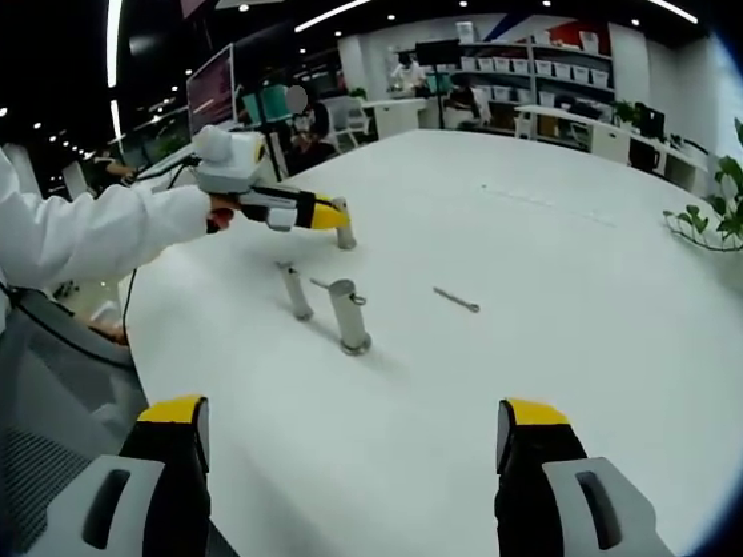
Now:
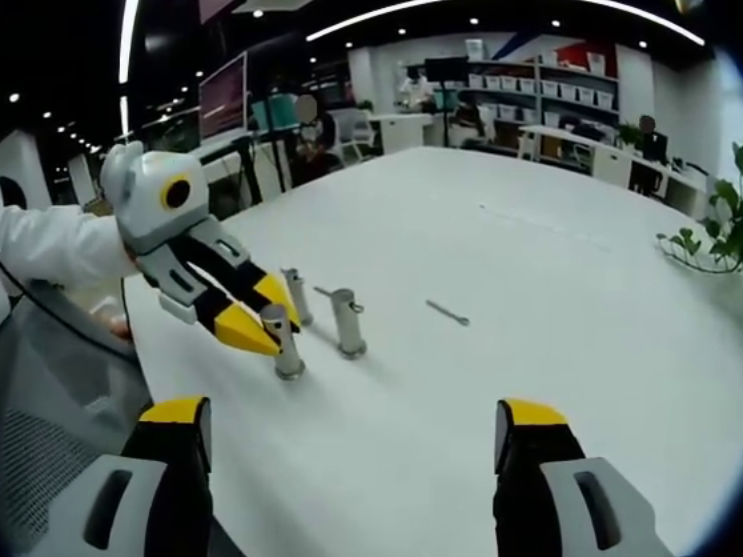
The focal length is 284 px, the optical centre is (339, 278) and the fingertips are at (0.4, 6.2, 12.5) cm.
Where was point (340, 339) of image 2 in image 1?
[341, 334]
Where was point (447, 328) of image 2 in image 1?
[456, 317]
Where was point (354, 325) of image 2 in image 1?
[357, 319]
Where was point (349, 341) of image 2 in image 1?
[352, 336]
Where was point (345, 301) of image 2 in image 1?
[345, 294]
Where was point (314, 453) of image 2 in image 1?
[316, 450]
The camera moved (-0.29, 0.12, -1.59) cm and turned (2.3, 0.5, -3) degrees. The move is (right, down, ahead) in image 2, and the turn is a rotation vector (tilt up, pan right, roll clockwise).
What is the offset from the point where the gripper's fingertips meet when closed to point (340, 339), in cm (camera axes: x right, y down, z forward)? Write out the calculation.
Match in image 1: (341, 334)
Lens distortion: small
Corrected for the turn = (341, 334) rotated by (-2.3, -0.5, 3) degrees = (335, 346)
Parallax in y = 346 - 339 = 7 px, too small to triangulate
Depth ≈ 24.3 cm
Right of the camera = (x - centre x) · depth / focal length = (340 - 339) · 24.3 / 284 = 0.1 cm
Down from the camera = (y - centre y) · depth / focal length = (339 - 278) · 24.3 / 284 = 5.2 cm
Offset = (right, down, depth) - fingertips = (0.1, 5.2, 24.3) - (0.4, 6.2, 12.5) = (-0.3, -1.0, 11.8) cm
Is that point where the fingertips would close? no
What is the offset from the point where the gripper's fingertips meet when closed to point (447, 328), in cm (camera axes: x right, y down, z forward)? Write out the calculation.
Match in image 1: (456, 317)
Lens distortion: small
Corrected for the turn = (456, 317) rotated by (-2.3, -0.5, 3) degrees = (451, 335)
Parallax in y = 335 - 328 = 7 px, too small to triangulate
Depth ≈ 25.7 cm
Right of the camera ≈ 10.4 cm
Down from the camera ≈ 4.8 cm
Offset = (right, down, depth) - fingertips = (10.4, 4.8, 25.7) - (0.4, 6.2, 12.5) = (10.0, -1.4, 13.2) cm
Is that point where the fingertips would close? no
